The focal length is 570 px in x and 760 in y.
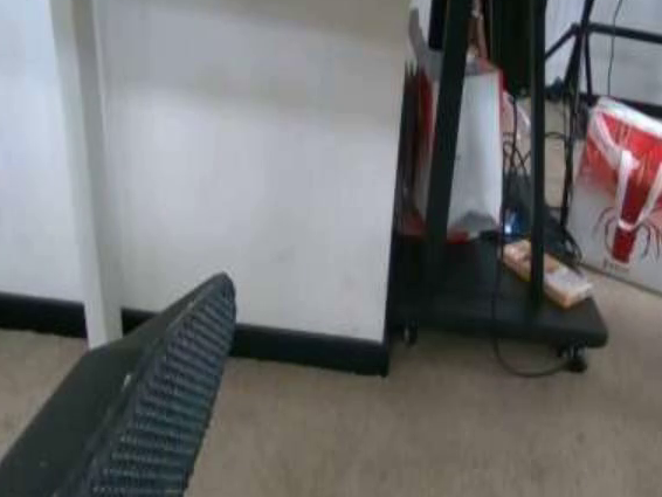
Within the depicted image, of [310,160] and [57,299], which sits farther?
[57,299]

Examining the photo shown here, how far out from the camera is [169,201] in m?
0.945

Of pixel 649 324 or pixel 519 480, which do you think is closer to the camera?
pixel 519 480

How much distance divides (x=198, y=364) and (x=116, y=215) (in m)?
0.915

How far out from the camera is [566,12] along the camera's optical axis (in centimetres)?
262.3

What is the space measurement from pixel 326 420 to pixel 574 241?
2.564ft

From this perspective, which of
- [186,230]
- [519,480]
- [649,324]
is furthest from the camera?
[649,324]

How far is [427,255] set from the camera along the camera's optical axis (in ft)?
3.428

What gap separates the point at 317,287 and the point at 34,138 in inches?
18.24

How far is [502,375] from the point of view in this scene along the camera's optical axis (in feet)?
3.317

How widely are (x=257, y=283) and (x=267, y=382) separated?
4.87 inches

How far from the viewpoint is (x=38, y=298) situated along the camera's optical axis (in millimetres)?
1034

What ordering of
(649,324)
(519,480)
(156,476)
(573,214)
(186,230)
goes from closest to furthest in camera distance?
(156,476) < (519,480) < (186,230) < (649,324) < (573,214)

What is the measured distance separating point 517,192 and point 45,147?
3.475 ft

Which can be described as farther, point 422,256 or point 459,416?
point 422,256

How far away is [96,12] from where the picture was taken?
86.1 centimetres

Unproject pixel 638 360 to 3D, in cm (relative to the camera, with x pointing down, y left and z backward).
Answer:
(17.1, -61.7, -107.2)

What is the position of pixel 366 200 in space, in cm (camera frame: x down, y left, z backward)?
(-5.6, -6.0, -90.4)

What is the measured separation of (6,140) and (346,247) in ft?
1.750

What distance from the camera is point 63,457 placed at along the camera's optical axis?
2.98 inches

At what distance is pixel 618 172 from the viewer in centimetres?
125.0

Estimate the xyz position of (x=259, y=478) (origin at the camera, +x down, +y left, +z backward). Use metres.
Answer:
(0.238, 0.094, -0.819)

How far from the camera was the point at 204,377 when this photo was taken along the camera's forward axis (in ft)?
0.351
